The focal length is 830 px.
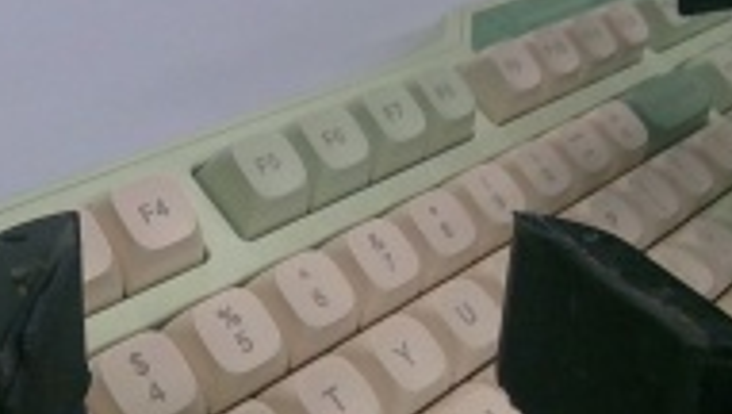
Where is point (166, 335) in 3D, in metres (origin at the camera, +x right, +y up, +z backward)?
(-0.033, -0.021, -0.134)

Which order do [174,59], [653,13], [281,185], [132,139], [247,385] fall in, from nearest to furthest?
[247,385] < [281,185] < [132,139] < [174,59] < [653,13]

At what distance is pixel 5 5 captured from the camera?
0.746 feet

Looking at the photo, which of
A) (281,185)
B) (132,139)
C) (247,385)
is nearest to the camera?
(247,385)

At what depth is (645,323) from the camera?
78 millimetres

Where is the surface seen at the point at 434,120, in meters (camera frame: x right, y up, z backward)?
(0.015, 0.020, -0.202)

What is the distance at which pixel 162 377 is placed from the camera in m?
0.13

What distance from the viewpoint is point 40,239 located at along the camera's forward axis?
0.09 m

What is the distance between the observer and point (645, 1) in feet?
0.91

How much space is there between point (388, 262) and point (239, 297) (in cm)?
3.4

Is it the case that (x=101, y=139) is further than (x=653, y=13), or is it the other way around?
(x=653, y=13)

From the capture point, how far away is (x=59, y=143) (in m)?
0.20

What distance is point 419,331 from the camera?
0.532 ft

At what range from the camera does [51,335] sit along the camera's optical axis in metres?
0.08

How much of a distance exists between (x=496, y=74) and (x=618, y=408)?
15.0 centimetres

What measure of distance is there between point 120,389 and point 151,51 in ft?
0.45

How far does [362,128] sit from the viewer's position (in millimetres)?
190

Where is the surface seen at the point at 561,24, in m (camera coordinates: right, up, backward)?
(0.052, 0.050, -0.248)

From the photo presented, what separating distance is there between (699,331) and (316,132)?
0.371 feet

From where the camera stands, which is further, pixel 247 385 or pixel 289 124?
pixel 289 124

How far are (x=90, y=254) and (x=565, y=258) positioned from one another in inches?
3.16

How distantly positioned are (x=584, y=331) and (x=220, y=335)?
0.229 ft

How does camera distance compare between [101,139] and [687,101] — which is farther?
[687,101]
